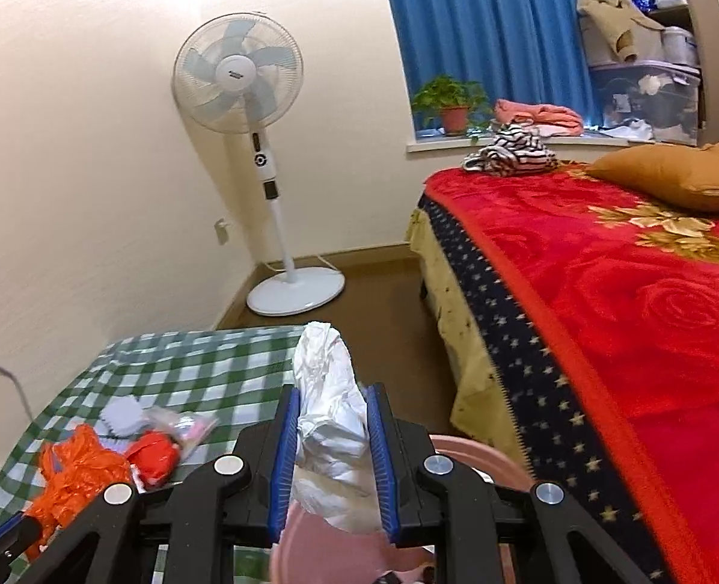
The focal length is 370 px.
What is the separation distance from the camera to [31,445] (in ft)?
1.18

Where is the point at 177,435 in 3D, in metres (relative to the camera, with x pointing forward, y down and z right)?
(0.367, 0.165, -0.209)

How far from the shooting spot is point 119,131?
0.73 meters

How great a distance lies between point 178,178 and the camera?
1031 mm

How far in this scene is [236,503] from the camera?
0.07 meters

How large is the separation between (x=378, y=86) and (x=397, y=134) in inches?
8.53

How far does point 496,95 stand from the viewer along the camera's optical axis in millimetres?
1826

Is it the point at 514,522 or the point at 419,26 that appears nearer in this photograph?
the point at 514,522

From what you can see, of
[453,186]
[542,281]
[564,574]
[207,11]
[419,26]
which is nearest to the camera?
[564,574]

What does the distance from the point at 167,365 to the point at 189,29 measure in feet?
4.36

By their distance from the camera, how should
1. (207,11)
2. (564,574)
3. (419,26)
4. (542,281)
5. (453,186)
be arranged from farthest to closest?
(419,26)
(207,11)
(453,186)
(542,281)
(564,574)

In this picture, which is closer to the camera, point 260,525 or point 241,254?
point 260,525

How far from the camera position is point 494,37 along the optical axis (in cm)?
169.1

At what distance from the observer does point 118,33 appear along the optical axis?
0.67m

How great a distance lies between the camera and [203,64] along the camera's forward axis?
3.150 feet

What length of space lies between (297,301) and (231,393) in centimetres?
89.2

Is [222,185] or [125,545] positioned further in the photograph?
[222,185]

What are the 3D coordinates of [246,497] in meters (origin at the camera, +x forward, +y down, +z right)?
(0.070, 0.045, -0.024)

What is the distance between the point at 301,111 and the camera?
135.2 cm

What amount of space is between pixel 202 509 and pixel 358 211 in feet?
5.08

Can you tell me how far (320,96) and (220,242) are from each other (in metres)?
0.70

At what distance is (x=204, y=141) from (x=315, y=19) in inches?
26.48

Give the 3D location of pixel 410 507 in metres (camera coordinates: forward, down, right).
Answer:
(0.068, 0.045, 0.012)
